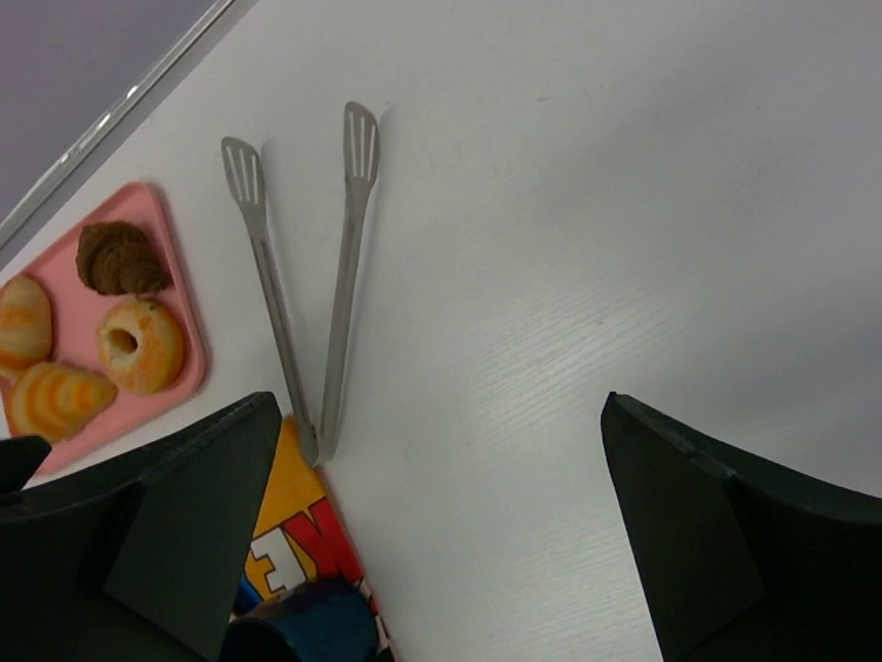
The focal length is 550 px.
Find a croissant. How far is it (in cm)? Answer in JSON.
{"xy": [25, 311], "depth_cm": 55.5}
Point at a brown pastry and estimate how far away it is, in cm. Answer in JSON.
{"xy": [117, 262], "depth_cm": 48.2}
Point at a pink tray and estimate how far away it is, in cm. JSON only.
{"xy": [77, 309], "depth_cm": 56.2}
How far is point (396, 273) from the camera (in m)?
0.405
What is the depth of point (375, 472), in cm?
40.8
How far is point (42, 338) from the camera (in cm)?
56.1
